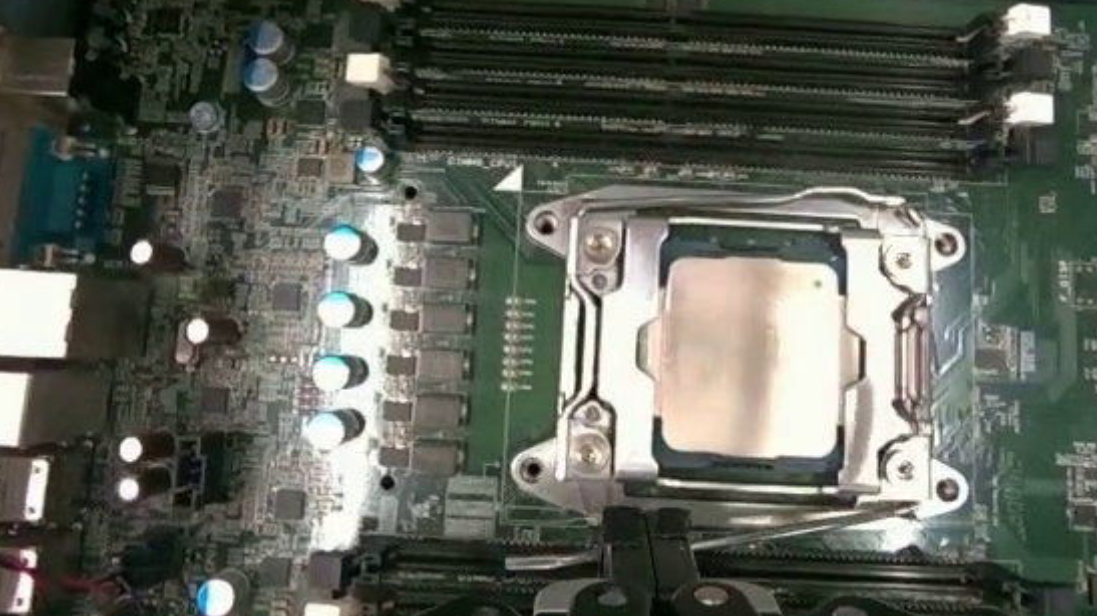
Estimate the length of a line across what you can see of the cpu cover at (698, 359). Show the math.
Actual size ≈ 8.2 cm
Edge pixels: (562, 357), (927, 364)
Size in the image = √((927 − 562)² + (364 − 357)²) = 365 px
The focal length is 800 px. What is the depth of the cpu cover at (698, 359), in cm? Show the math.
Depth = focal length × actual size ÷ size in the image = 800 × 8.2 ÷ 365 = 18.0 cm
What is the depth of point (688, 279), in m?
0.177
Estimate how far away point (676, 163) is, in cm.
18.7
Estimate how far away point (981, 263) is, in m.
0.187
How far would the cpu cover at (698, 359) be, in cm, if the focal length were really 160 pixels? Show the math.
Depth = focal length × actual size ÷ size in the image = 160 × 8.2 ÷ 365 = 3.6 cm
